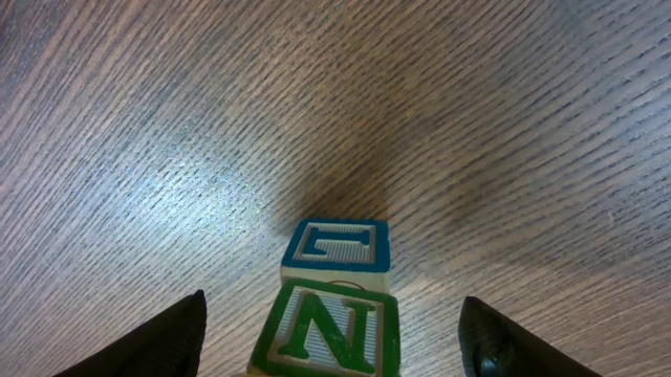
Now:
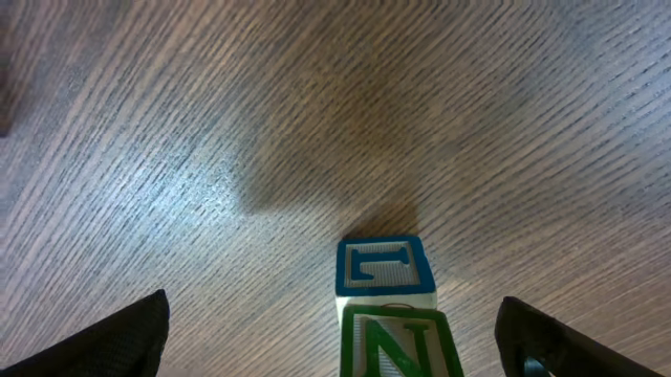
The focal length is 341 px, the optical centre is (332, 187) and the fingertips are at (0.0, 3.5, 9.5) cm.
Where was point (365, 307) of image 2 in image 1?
[309, 281]
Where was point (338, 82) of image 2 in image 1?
[310, 42]
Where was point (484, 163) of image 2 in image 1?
[462, 146]
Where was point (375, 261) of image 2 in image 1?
[334, 239]
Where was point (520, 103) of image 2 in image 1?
[502, 81]
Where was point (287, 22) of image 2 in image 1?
out of view
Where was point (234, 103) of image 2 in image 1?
[204, 57]
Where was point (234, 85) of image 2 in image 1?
[205, 38]
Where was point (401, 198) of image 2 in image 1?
[370, 177]
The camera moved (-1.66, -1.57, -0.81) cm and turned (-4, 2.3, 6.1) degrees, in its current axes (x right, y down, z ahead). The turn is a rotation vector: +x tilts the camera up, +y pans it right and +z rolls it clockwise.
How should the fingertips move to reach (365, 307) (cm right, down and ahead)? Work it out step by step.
Same point in image 1: (309, 281)
Lens distortion: small
Corrected for the turn = (309, 281) rotated by (4, -2.3, -6.1) degrees = (304, 259)
Parallax in x = 304 - 365 = -61 px
Pixels from centre = 304 - 332 = -28 px
Depth = (focal length · move right - pixels from centre · move ahead) / parallax = (341 · (-1.66) - (-28) · (-0.81)) / (-61) = (-566.06 - 22.68) / (-61) = -588.74 / (-61) = 9.7 cm
Right of the camera = (x - centre x) · depth / focal length = (365 - 332) · 9.7 / 341 = 0.9 cm
Down from the camera = (y - centre y) · depth / focal length = (307 - 187) · 9.7 / 341 = 3.4 cm
Offset = (right, down, depth) - fingertips = (0.9, 3.4, 9.7) - (0.0, 3.5, 9.5) = (0.9, -0.1, 0.2) cm
Between the fingers? yes
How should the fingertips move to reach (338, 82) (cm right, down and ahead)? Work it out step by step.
Same point in image 1: (310, 42)
Lens distortion: small
Corrected for the turn = (310, 42) rotated by (4, -2.3, -6.1) degrees = (278, 16)
Parallax in y = 16 - 82 = -66 px
Pixels from centre = 16 - 187 = -171 px
Depth = (focal length · move down - pixels from centre · move ahead) / parallax = (341 · (-1.57) - (-171) · (-0.81)) / (-66) = (-535.37 - 138.51) / (-66) = -673.88 / (-66) = 10.2 cm
Right of the camera = (x - centre x) · depth / focal length = (338 - 332) · 10.2 / 341 = 0.2 cm
Down from the camera = (y - centre y) · depth / focal length = (82 - 187) · 10.2 / 341 = -3.1 cm
Offset = (right, down, depth) - fingertips = (0.2, -3.1, 10.2) - (0.0, 3.5, 9.5) = (0.2, -6.6, 0.7) cm
Between the fingers? no
